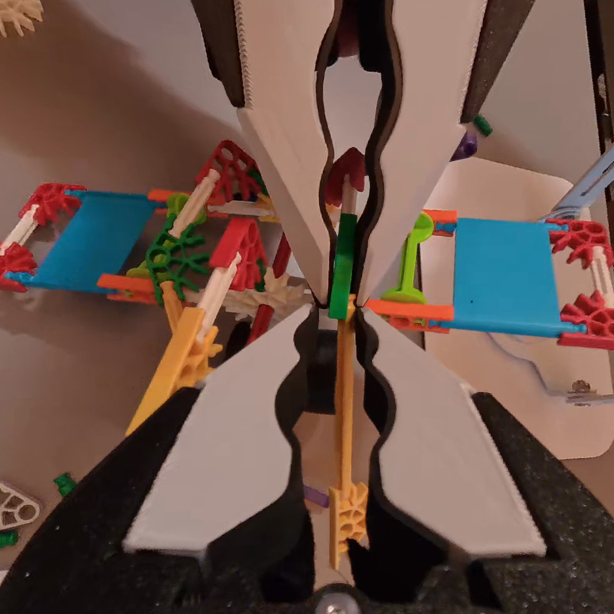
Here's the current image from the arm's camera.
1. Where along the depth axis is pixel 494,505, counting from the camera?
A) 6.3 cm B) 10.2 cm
A
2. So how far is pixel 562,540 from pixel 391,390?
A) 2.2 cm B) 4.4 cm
B
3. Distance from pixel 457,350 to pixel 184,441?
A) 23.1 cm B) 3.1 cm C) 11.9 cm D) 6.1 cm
A
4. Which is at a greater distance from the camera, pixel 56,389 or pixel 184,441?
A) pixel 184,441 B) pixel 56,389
B
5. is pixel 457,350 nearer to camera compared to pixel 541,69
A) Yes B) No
A
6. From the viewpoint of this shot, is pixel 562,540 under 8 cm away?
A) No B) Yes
B
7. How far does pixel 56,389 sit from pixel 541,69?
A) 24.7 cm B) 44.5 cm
B
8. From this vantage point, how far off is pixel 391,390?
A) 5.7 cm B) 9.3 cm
B
